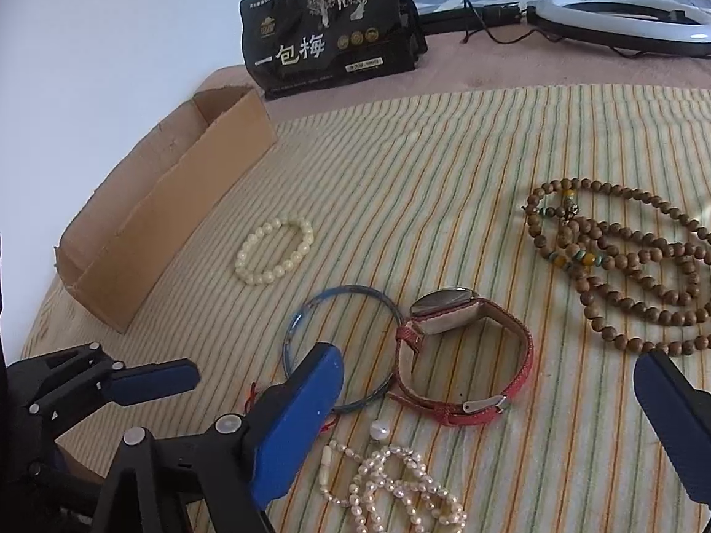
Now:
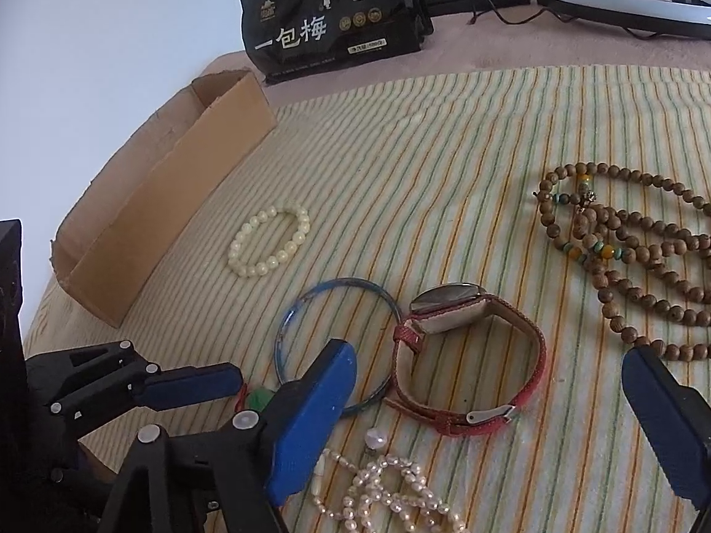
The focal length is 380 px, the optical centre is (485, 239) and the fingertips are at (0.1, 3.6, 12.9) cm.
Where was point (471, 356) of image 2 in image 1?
[466, 354]
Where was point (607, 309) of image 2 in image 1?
[588, 311]
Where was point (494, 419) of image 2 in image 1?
[488, 408]
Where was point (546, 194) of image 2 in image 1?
[533, 208]
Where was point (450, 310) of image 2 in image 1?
[447, 312]
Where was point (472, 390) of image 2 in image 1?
[467, 384]
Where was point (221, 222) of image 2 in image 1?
[226, 233]
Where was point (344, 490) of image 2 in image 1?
[350, 478]
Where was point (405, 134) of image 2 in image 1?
[402, 151]
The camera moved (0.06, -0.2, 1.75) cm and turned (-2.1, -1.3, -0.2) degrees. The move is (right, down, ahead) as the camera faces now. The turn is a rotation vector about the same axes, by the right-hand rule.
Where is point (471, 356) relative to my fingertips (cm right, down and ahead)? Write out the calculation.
Same point in image 1: (466, 354)
Lens distortion: small
Without the rotation = (466, 354) rotated by (2.1, 1.3, 0.2) degrees = (474, 339)
Shift in y = 339 - 356 = -17 px
Pixels from centre = 339 - 239 = 100 px
Depth = (focal length * move down - pixels from centre * move ahead) / shift = (380 * (-0.2) - 100 * 1.75) / (-17) = (-76 - 175) / (-17) = -251 / (-17) = 14.8 cm
Right of the camera: about -0.6 cm
Down from the camera: about 4.7 cm
Offset = (right, down, depth) - fingertips = (-0.6, 4.7, 14.8) - (0.1, 3.6, 12.9) = (-0.7, 1.1, 1.9) cm
Would closing now pinch that exact spot? no
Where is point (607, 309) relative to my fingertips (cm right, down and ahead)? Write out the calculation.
Same point in image 1: (588, 311)
Lens distortion: small
Without the rotation = (588, 311) rotated by (2.1, 1.3, 0.2) degrees = (596, 297)
Shift in y = 297 - 309 = -12 px
Pixels from centre = 297 - 239 = 58 px
Depth = (focal length * move down - pixels from centre * move ahead) / shift = (380 * (-0.2) - 58 * 1.75) / (-12) = (-76 - 101.5) / (-12) = -177.5 / (-12) = 14.8 cm
Right of the camera: about 5.0 cm
Down from the camera: about 2.9 cm
Offset = (right, down, depth) - fingertips = (5.0, 2.9, 14.8) - (0.1, 3.6, 12.9) = (4.9, -0.7, 1.9) cm
Would closing now pinch that exact spot? no
